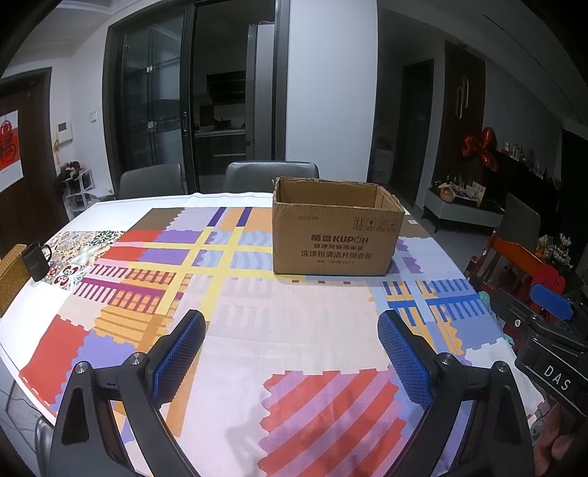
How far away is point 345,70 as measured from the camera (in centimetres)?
107.5

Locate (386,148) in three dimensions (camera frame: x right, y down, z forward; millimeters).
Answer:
(1568, -1656, 3213)

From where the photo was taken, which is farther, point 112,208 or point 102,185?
point 102,185

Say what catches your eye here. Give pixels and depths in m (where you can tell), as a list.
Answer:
- mug (35, 261)
- patterned counter (294, 330): 0.328 m
- box (336, 235): 0.379 m

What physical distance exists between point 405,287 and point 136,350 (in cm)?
49.9

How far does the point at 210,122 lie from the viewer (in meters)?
3.129

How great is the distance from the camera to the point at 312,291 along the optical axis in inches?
15.75

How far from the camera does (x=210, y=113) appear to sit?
9.991 feet

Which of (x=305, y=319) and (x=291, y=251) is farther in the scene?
(x=291, y=251)

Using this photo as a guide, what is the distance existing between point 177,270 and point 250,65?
1.636 meters

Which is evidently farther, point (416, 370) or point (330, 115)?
point (330, 115)

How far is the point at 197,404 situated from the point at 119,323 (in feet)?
0.702

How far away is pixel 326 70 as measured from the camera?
3.572 feet

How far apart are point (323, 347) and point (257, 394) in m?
0.116

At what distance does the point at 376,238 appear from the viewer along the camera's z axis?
0.380m

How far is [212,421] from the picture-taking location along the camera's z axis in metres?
0.201

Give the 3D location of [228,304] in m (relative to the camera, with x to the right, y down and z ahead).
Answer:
(-0.107, 0.093, 0.366)

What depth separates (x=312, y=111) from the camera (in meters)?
1.256
